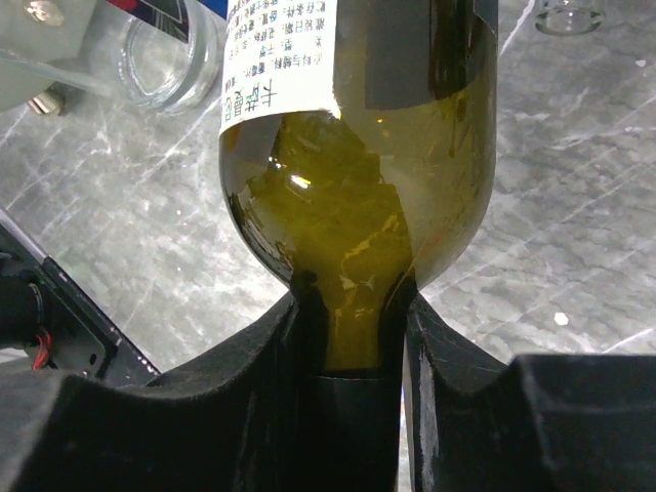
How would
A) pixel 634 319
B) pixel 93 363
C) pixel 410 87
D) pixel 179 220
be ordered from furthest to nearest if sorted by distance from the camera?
1. pixel 93 363
2. pixel 179 220
3. pixel 634 319
4. pixel 410 87

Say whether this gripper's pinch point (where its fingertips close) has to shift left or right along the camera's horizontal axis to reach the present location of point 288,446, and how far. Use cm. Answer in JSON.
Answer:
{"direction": "left", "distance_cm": 2.0}

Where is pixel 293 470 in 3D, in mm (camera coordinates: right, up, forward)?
(-8, -57, 114)

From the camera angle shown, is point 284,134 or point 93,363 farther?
point 93,363

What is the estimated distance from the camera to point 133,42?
0.362 metres

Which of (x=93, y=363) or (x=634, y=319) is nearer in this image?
(x=634, y=319)

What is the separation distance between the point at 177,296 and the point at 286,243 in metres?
0.285

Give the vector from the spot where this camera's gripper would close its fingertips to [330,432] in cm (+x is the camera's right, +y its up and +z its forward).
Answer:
(-1.0, -2.7, -4.0)

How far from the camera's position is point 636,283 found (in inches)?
8.74

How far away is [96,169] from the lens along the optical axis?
1.330 feet

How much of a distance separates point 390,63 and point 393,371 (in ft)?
0.239

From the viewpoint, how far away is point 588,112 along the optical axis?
0.231 meters

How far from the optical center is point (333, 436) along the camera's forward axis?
109 mm

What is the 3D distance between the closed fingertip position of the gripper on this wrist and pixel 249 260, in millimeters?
198

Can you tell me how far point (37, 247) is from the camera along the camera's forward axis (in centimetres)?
44.2

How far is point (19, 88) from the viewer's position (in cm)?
37.3

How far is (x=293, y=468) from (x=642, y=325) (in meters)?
0.207

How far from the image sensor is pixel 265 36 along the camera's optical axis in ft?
0.315

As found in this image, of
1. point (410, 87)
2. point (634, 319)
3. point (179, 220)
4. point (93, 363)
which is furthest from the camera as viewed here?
point (93, 363)

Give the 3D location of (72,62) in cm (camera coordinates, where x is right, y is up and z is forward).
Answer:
(-17.7, 12.8, 32.8)

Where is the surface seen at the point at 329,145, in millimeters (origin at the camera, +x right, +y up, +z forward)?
(1, 21, 93)

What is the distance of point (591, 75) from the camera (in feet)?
0.756

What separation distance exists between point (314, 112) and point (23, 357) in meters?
0.466

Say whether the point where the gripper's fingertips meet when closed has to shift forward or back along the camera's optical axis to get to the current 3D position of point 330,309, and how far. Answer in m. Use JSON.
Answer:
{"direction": "back", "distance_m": 0.041}

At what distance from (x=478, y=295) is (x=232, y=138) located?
200 millimetres

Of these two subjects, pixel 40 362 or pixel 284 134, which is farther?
pixel 40 362

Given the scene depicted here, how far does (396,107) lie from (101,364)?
1.262 ft
